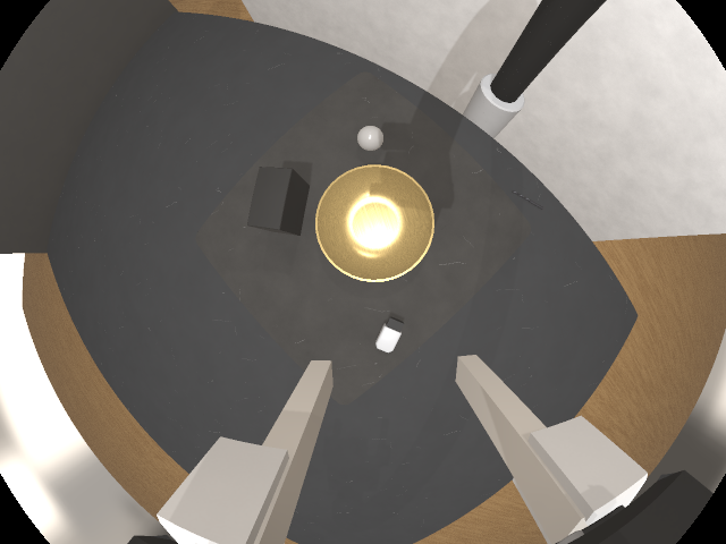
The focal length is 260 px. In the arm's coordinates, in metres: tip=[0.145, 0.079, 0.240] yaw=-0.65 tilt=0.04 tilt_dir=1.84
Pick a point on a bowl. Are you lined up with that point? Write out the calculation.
Bowl: at (374, 223)
Spot straight below the gripper: (386, 296)
Error right in the image ≈ -0.014 m
Error up in the image ≈ 0.108 m
Image right, in the arm's axes = (cos(yaw), sin(yaw)) = (cos(-0.65), sin(-0.65)) = (0.796, -0.605)
Image up, in the arm's axes = (-sin(yaw), cos(yaw)) = (0.605, 0.796)
Move = error right × image right + error up × image up = -0.014 × (0.796, -0.605) + 0.108 × (0.605, 0.796) = (0.054, 0.094) m
Target = tip + move = (0.145, 0.079) + (0.054, 0.094) = (0.199, 0.173) m
Length of the move = √(0.054² + 0.094²) = 0.108 m
Lined up (within 0.02 m)? 0.108 ≥ 0.02, so no
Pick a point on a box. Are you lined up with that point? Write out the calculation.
Box: at (278, 201)
Spot straight below the gripper: (386, 296)
Error right in the image ≈ -0.131 m
Error up in the image ≈ 0.131 m
Image right, in the arm's axes = (cos(yaw), sin(yaw)) = (cos(-0.65), sin(-0.65)) = (0.796, -0.605)
Image up, in the arm's axes = (-sin(yaw), cos(yaw)) = (0.605, 0.796)
Move = error right × image right + error up × image up = -0.131 × (0.796, -0.605) + 0.131 × (0.605, 0.796) = (-0.025, 0.184) m
Target = tip + move = (0.145, 0.079) + (-0.025, 0.184) = (0.120, 0.263) m
Length of the move = √((-0.025)² + 0.184²) = 0.186 m
Lined up (within 0.02 m)? 0.186 ≥ 0.02, so no
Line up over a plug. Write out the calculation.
Plug: at (389, 334)
Spot straight below the gripper: (386, 296)
Error right in the image ≈ 0.005 m
Error up in the image ≈ -0.056 m
Image right, in the arm's axes = (cos(yaw), sin(yaw)) = (cos(-0.65), sin(-0.65)) = (0.796, -0.605)
Image up, in the arm's axes = (-sin(yaw), cos(yaw)) = (0.605, 0.796)
Move = error right × image right + error up × image up = 0.005 × (0.796, -0.605) + (-0.056) × (0.605, 0.796) = (-0.030, -0.048) m
Target = tip + move = (0.145, 0.079) + (-0.030, -0.048) = (0.115, 0.031) m
Length of the move = √((-0.030)² + (-0.048)²) = 0.057 m
Already lined up (within 0.02 m)? 0.057 ≥ 0.02, so no
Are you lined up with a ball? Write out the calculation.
Ball: at (370, 137)
Spot straight below the gripper: (386, 296)
Error right in the image ≈ -0.016 m
Error up in the image ≈ 0.232 m
Image right, in the arm's axes = (cos(yaw), sin(yaw)) = (cos(-0.65), sin(-0.65)) = (0.796, -0.605)
Image up, in the arm's axes = (-sin(yaw), cos(yaw)) = (0.605, 0.796)
Move = error right × image right + error up × image up = -0.016 × (0.796, -0.605) + 0.232 × (0.605, 0.796) = (0.128, 0.194) m
Target = tip + move = (0.145, 0.079) + (0.128, 0.194) = (0.273, 0.273) m
Length of the move = √(0.128² + 0.194²) = 0.232 m
Lined up (within 0.02 m)? 0.232 ≥ 0.02, so no
